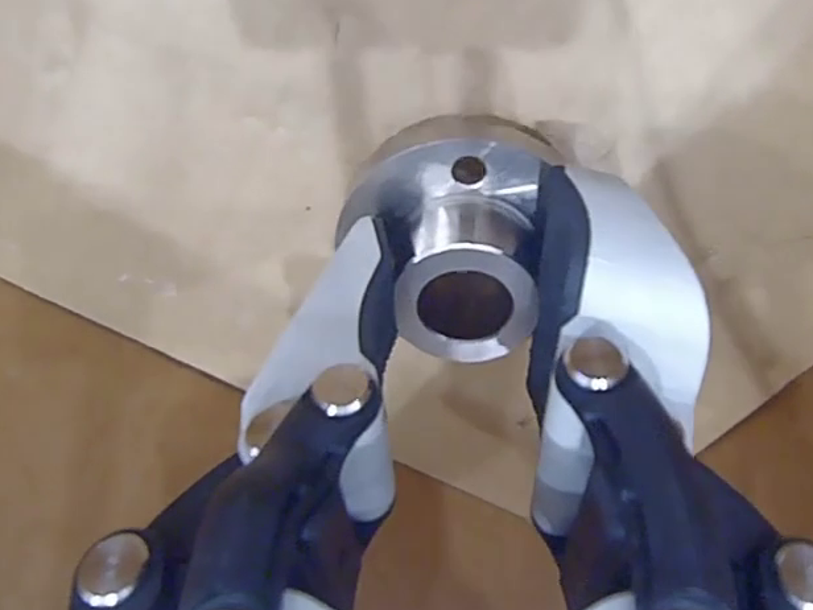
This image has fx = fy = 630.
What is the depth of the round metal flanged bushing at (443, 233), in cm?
12.2
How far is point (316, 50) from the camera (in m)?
0.12
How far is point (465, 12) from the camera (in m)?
0.12
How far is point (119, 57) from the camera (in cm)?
12.7
